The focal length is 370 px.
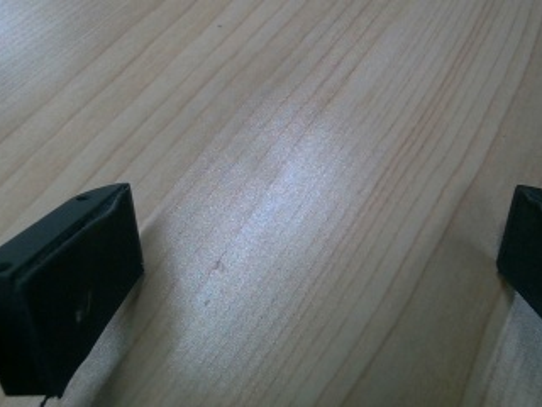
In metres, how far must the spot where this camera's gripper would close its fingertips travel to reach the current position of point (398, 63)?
0.06

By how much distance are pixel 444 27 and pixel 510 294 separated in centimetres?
9.3

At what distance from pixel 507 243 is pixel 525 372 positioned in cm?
3.2

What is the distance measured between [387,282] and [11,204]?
10.6 cm

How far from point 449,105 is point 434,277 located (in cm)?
5.6

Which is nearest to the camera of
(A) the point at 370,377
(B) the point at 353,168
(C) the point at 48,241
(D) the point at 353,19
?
(C) the point at 48,241

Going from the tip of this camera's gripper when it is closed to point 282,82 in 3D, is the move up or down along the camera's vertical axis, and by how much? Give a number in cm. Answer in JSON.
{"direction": "up", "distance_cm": 4.1}

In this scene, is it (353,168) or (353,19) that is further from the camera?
(353,19)

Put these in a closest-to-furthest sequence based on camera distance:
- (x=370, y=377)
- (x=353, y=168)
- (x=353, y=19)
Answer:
1. (x=370, y=377)
2. (x=353, y=168)
3. (x=353, y=19)

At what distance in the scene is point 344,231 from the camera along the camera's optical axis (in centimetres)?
9.9

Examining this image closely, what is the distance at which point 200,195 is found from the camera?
0.11m

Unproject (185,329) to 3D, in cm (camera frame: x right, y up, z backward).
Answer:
(-2.1, -3.1, -9.2)

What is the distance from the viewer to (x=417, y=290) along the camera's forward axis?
92 millimetres

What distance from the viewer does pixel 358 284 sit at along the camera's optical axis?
9.4 cm

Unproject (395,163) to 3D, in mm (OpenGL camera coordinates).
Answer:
(37, 12, -106)

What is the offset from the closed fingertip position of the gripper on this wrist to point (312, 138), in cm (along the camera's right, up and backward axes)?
(-0.5, 2.2, 0.0)

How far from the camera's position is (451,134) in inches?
4.29

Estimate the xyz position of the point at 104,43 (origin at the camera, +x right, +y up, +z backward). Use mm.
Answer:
(-57, 55, -130)

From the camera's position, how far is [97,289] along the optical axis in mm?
73

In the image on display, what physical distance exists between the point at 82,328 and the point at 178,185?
0.157ft

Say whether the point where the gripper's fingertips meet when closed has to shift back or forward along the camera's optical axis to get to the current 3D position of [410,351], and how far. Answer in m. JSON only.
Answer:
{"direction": "back", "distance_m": 0.024}

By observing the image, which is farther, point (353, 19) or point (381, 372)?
point (353, 19)

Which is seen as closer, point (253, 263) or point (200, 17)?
point (253, 263)

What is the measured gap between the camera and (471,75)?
0.12m

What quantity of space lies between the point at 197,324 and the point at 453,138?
91 mm

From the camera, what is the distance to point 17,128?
0.387ft

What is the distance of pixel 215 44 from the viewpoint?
0.417 feet
